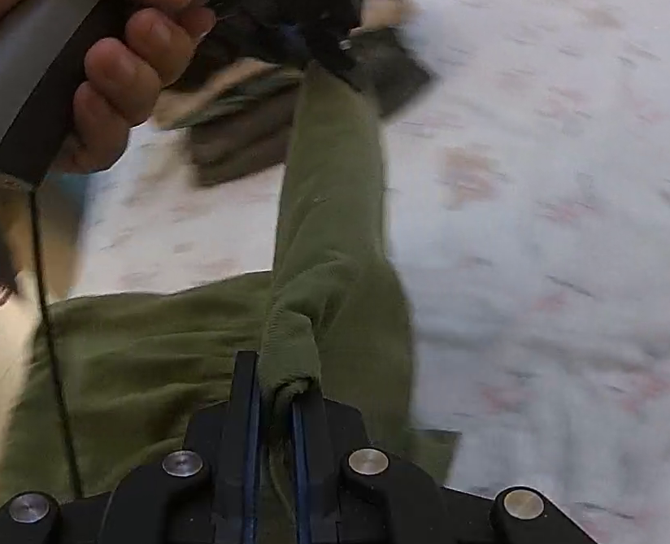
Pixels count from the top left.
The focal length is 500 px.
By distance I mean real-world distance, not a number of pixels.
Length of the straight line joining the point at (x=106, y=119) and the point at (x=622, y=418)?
27.4 centimetres
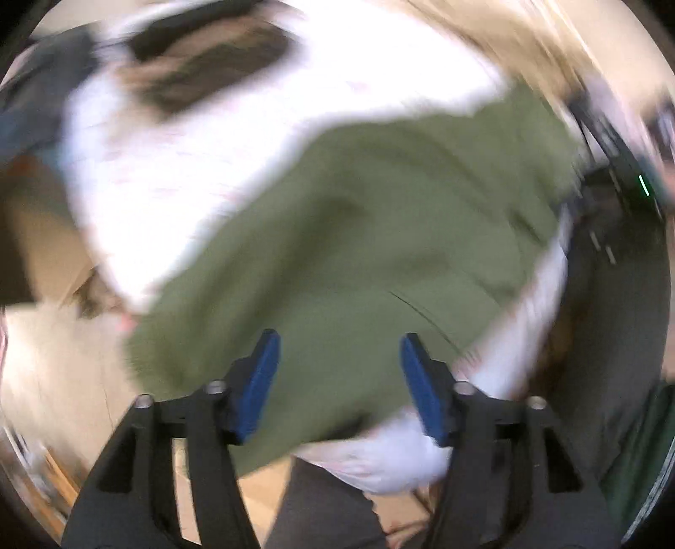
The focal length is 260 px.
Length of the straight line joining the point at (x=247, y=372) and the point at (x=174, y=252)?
21.1 centimetres
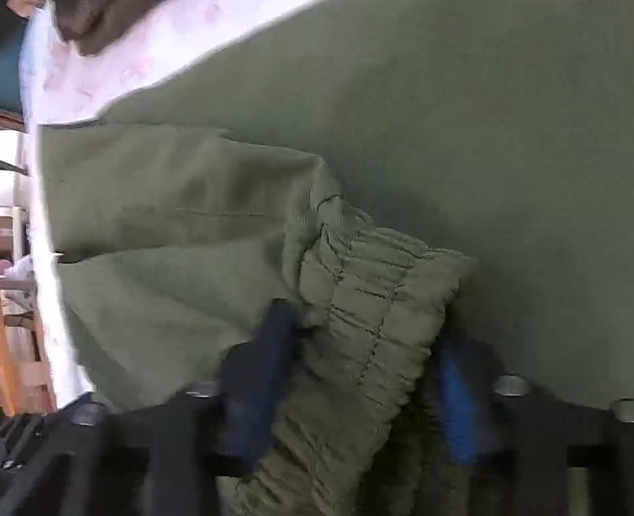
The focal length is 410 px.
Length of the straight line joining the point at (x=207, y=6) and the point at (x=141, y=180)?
9.7 centimetres
